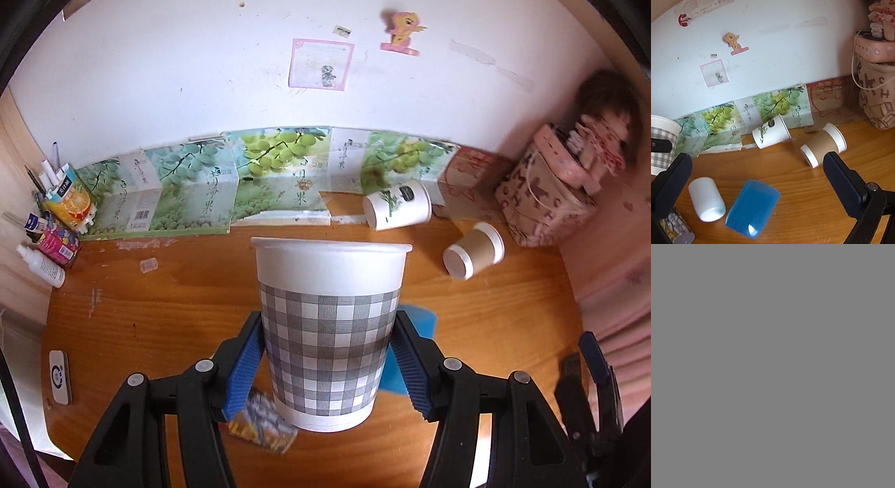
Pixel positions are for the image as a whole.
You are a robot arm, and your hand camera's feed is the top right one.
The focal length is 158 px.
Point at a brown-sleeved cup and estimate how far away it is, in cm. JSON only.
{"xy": [823, 144], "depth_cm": 28.7}
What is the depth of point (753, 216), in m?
0.214
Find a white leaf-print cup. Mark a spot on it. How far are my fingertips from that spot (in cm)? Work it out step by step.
Where the fingertips would meet: pixel (759, 151), depth ≈ 12.9 cm
White leaf-print cup: pixel (770, 135), depth ≈ 37.7 cm
Ahead = object depth - fingertip depth = 37.7 - 12.9 = 24.8 cm
Right of the fingertips ≈ 2.9 cm
Down from the fingertips ≈ 3.0 cm
Distance = √(ahead² + right² + down²) = √(24.8² + 2.9² + 3.0²) = 25.1 cm
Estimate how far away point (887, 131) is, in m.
0.293
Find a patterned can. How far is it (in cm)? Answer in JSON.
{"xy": [677, 231], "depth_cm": 20.1}
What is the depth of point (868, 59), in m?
0.272
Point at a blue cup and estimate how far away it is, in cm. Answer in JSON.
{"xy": [752, 210], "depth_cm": 22.2}
